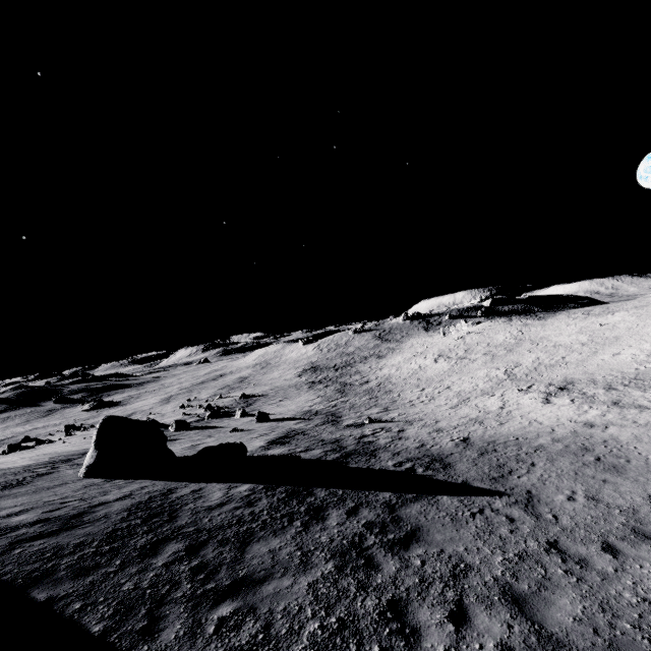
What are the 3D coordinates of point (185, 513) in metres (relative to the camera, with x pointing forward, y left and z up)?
(9.69, 4.16, -5.59)

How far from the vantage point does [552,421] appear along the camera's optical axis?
56.5ft

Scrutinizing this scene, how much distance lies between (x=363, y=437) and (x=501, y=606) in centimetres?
1326

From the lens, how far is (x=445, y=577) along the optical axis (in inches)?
253

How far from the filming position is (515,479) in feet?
35.8

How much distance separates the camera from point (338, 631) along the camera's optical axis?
5277mm

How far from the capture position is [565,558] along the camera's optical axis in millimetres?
6789

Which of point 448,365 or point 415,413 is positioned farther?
point 448,365

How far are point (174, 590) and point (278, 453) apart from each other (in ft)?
33.8

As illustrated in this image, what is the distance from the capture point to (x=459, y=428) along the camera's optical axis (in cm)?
1850

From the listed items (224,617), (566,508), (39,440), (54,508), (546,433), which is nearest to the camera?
(224,617)

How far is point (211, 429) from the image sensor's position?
1200 inches

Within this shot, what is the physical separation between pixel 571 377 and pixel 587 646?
93.2 ft

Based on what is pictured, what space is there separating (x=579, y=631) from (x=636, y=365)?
28.4m

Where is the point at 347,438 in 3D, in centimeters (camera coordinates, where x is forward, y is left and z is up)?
(1881, -126, -655)

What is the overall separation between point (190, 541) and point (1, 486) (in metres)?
11.3

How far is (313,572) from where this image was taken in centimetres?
676

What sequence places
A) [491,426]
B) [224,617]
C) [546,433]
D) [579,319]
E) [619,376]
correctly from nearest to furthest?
[224,617], [546,433], [491,426], [619,376], [579,319]

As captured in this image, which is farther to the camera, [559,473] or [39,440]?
[39,440]

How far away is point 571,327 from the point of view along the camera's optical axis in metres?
45.7

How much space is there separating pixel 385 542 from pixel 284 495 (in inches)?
161

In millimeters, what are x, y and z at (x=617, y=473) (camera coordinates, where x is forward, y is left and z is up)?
(10477, -9413, -4764)

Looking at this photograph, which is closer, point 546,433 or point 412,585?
point 412,585
